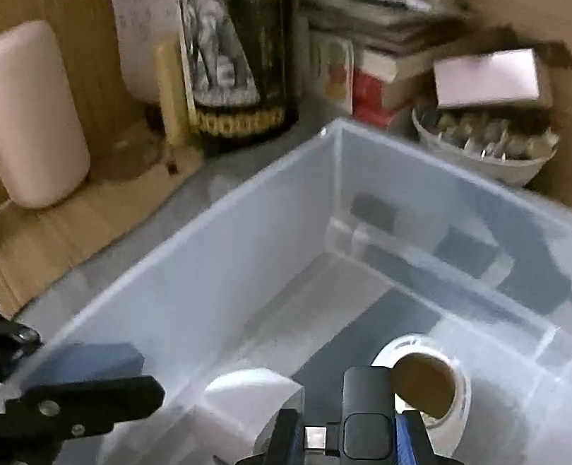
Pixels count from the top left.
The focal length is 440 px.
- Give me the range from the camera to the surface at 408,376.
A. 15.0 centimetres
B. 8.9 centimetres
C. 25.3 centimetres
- A.
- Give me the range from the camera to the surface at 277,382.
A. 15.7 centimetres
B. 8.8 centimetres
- A.
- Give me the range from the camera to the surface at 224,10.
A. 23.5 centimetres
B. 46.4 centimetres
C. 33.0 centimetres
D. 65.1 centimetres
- A.
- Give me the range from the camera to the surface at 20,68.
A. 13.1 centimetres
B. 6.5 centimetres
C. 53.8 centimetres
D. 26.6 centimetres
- D.
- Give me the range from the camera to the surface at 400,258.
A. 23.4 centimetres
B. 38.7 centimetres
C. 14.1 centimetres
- A.
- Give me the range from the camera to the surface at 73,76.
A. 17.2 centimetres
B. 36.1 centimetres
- B.
